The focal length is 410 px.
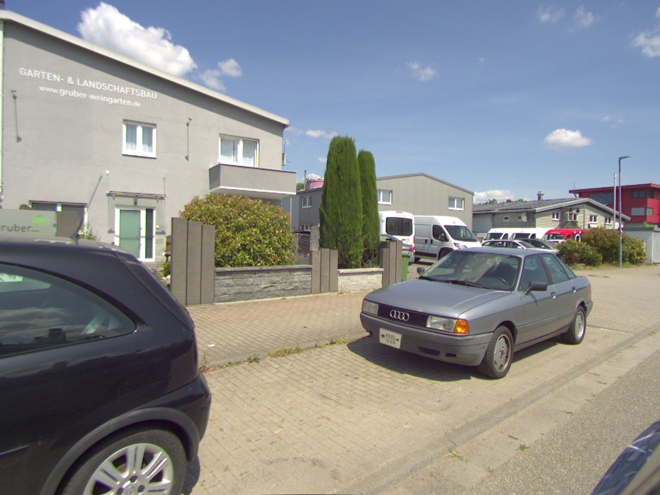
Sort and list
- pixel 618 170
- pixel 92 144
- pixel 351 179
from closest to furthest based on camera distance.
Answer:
pixel 351 179 < pixel 92 144 < pixel 618 170

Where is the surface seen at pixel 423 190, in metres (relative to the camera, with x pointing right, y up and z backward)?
(9.13, 5.33, -40.52)

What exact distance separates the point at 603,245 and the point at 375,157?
855 inches

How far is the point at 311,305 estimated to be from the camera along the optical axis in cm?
778

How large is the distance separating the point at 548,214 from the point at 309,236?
128 feet

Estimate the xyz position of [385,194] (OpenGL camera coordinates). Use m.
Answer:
(5.13, 4.79, -38.32)

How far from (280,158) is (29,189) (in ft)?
31.2

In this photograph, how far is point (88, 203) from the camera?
14.4 metres

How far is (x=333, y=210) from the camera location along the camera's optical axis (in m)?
10.6

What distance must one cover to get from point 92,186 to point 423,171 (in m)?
32.0

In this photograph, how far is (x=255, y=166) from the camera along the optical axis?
16133 mm

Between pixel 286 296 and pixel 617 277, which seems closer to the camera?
pixel 286 296

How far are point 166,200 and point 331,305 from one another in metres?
10.6

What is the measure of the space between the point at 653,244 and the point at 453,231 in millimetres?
19425

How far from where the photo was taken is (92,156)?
47.3 ft

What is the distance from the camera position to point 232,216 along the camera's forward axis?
27.9 feet

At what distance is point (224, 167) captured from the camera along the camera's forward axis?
1544cm

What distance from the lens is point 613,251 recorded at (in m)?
26.4

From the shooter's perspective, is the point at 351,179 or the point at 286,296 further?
the point at 351,179

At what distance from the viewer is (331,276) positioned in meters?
9.79

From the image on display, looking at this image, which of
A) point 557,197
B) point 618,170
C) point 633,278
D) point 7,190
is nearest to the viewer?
point 7,190

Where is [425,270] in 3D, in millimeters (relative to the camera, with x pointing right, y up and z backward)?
(1397, -327, -6122)
